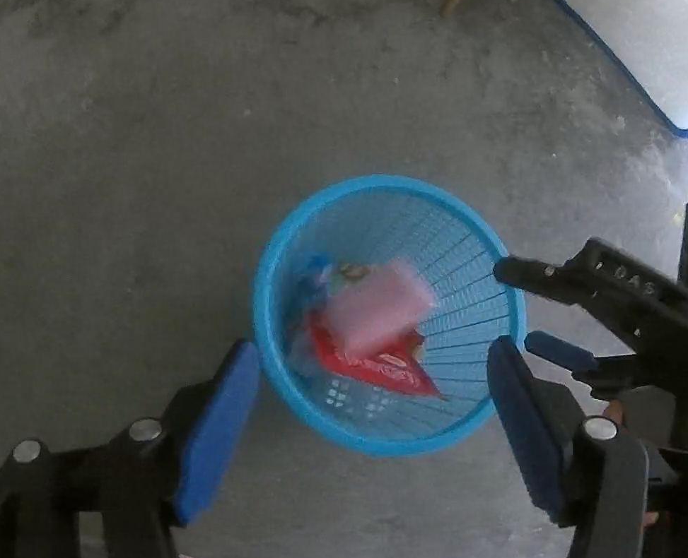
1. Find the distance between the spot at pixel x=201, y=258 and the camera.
56.8 centimeters from the camera.
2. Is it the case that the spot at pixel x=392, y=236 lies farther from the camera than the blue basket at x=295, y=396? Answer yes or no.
Yes.
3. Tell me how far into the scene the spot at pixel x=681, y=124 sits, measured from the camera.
86.8 centimeters.
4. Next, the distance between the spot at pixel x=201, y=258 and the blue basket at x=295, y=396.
I get 29.7 centimeters.
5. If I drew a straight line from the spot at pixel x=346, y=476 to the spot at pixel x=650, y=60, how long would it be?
My estimate is 117.8 centimeters.
